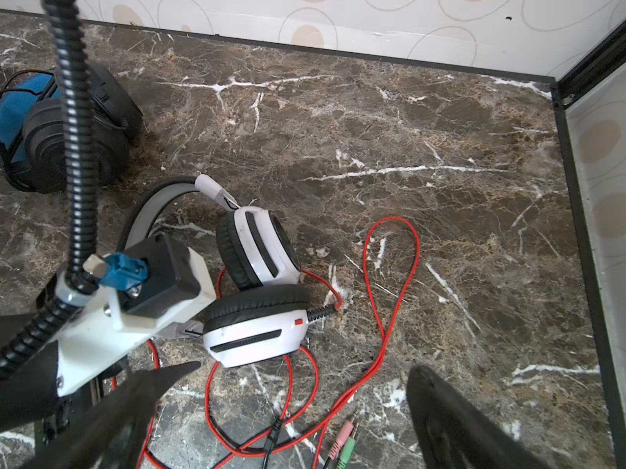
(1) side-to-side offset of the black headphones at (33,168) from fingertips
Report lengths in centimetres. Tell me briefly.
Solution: 28.1 cm left, roughly.
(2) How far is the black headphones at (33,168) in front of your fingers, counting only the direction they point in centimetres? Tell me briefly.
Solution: It's 24.0 cm.
